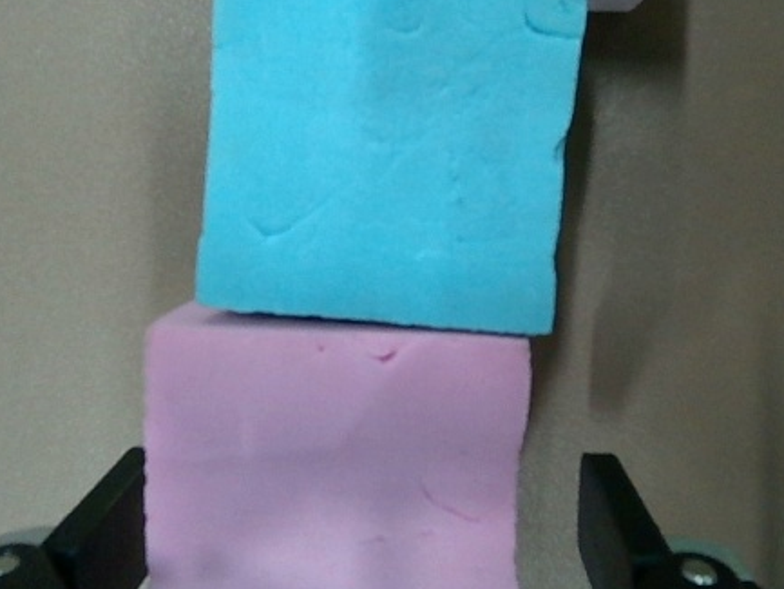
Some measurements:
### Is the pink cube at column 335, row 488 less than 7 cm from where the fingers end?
Yep.

